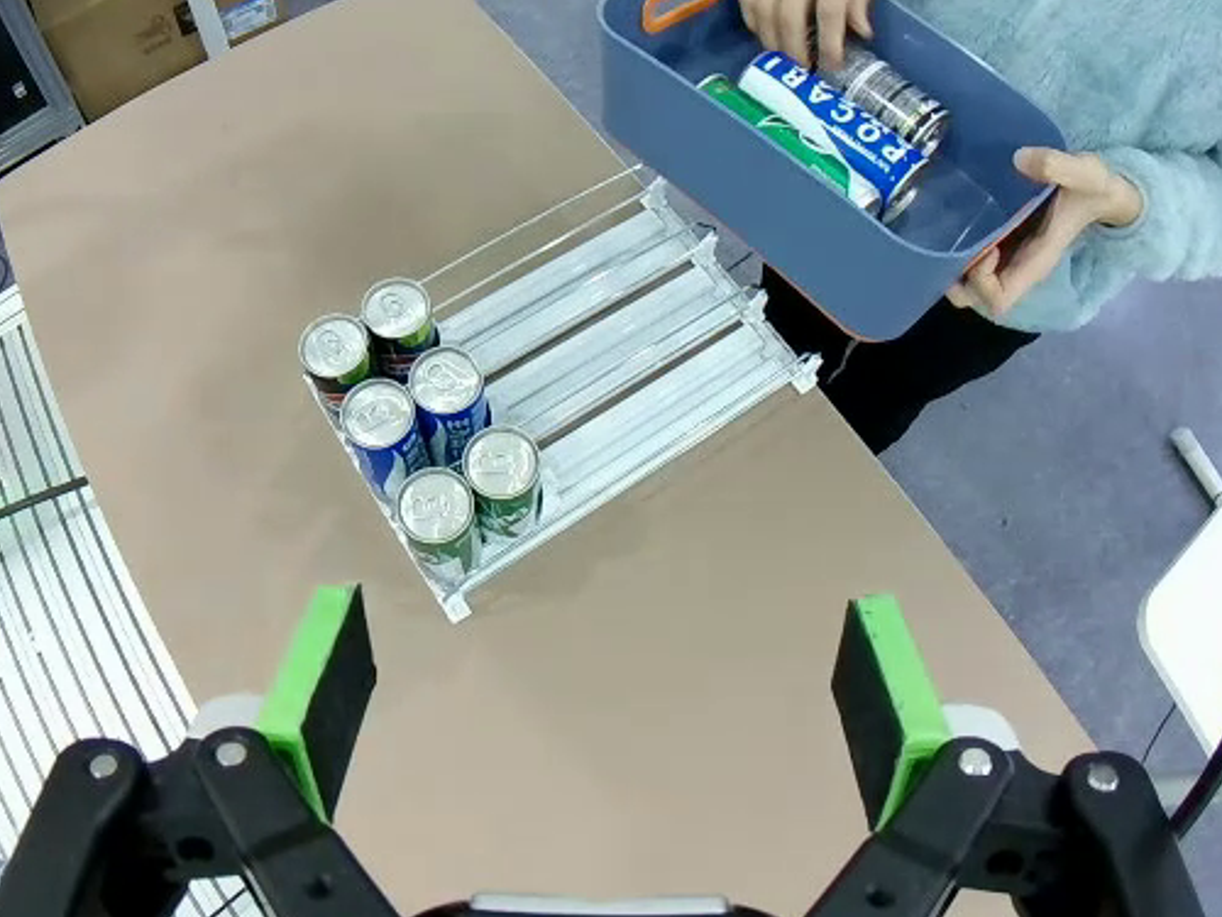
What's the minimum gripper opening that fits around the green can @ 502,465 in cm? 4.5 cm
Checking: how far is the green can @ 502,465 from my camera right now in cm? 58.0 cm
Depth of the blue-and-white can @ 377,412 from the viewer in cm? 58.8 cm
